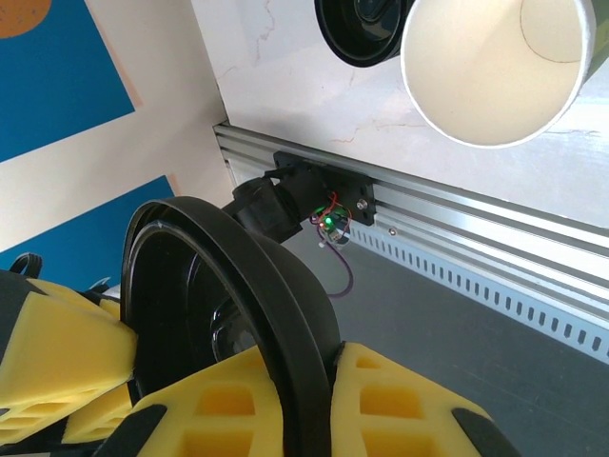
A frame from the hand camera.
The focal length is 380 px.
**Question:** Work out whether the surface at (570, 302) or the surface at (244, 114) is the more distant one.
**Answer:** The surface at (244, 114)

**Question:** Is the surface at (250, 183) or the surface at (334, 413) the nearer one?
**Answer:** The surface at (334, 413)

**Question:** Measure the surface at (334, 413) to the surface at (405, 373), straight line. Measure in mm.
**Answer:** 19mm

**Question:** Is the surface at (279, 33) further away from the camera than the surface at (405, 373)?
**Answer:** Yes

